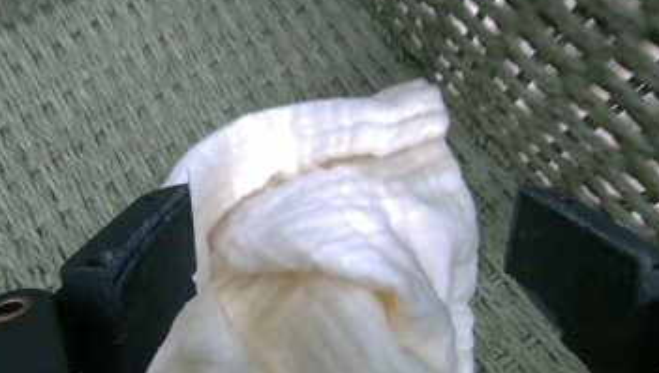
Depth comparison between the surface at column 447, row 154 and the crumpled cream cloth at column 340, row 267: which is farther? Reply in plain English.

The surface at column 447, row 154 is further.

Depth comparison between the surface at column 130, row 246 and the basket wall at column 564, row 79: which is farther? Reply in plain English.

The basket wall at column 564, row 79 is further.

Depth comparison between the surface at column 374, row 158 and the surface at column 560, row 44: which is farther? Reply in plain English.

The surface at column 374, row 158 is further.

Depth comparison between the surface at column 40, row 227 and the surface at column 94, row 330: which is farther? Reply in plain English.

The surface at column 40, row 227 is further.

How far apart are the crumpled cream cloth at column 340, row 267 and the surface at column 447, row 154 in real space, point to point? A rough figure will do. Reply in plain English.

Best guess: 73 millimeters.

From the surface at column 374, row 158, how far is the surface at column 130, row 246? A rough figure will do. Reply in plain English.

Roughly 106 millimeters in a straight line.

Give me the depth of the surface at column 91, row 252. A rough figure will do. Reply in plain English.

I'd estimate 66 millimeters.

